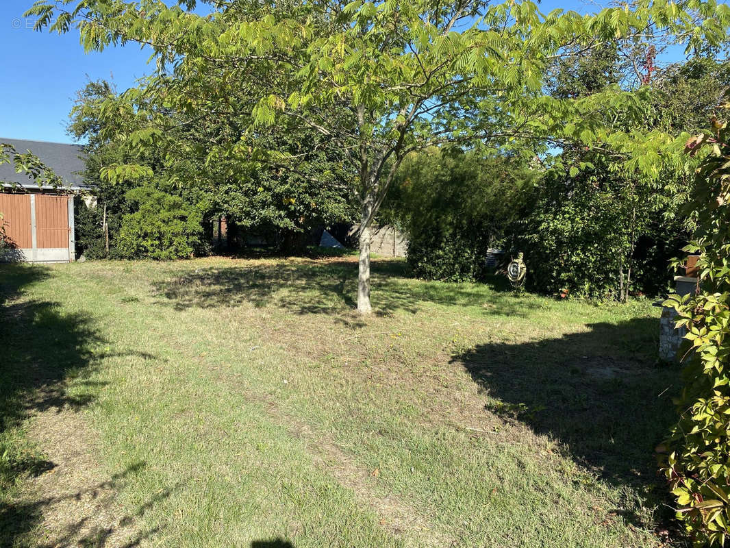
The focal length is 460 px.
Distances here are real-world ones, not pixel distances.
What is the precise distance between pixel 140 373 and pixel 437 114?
6203mm

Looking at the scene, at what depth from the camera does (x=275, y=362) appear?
5.58 m

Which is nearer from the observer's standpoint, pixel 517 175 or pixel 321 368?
pixel 321 368

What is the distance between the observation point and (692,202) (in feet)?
8.11

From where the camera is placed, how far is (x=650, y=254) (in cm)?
998

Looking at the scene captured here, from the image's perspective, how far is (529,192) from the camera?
37.3ft

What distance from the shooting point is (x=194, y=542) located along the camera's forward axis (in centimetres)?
246

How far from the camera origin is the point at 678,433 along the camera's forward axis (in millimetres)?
2383

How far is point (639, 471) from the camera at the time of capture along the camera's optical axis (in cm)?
313

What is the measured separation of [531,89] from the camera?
477 cm

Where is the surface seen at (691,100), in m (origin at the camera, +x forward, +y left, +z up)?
(10.41, -7.39, 3.93)

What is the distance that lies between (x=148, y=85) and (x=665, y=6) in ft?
22.5

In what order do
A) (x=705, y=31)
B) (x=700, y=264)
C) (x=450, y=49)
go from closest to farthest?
(x=700, y=264)
(x=450, y=49)
(x=705, y=31)

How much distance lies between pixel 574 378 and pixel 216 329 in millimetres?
5050

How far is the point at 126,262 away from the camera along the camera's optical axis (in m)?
15.1

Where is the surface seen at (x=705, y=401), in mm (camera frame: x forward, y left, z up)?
(2168, -1602, -602)

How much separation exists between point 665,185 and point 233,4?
27.3ft

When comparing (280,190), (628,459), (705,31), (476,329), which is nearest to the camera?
(628,459)

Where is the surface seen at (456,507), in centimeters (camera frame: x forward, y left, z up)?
(279, -55, -141)

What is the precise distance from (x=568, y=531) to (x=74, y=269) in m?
14.4

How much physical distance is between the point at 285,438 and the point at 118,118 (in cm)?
552

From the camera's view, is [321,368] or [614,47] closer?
[321,368]
